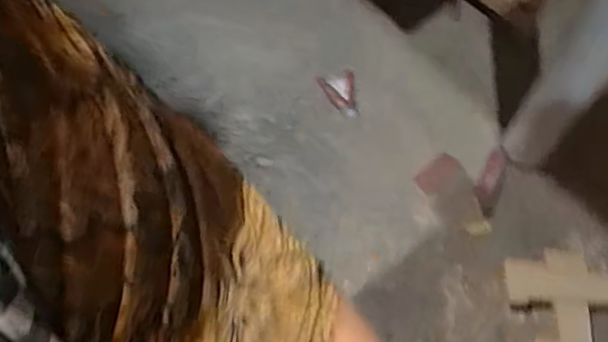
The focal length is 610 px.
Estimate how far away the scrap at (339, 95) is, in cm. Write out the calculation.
Opposite edges: (346, 69), (346, 115)
Actual span ≈ 10.2 cm
Span in the image = 115 - 69 = 46 px
Distance from the camera = focal length * actual span / span in the image = 610 * 10.2 / 46 = 135.3 cm
